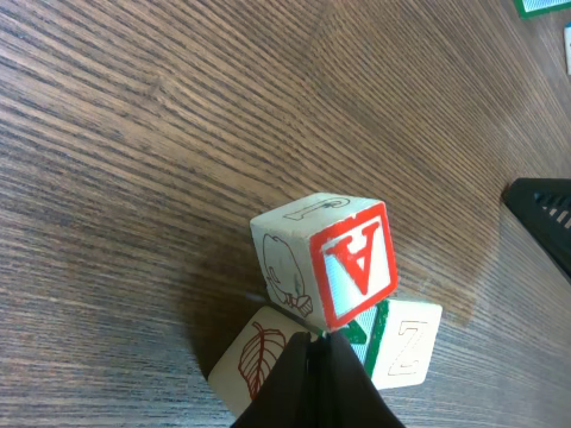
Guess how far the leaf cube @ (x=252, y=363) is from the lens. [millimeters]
around 109 mm
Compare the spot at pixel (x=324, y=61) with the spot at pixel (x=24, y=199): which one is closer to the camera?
the spot at pixel (x=24, y=199)
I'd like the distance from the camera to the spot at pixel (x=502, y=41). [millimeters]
around 188 mm
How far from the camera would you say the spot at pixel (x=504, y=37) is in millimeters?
around 188 mm
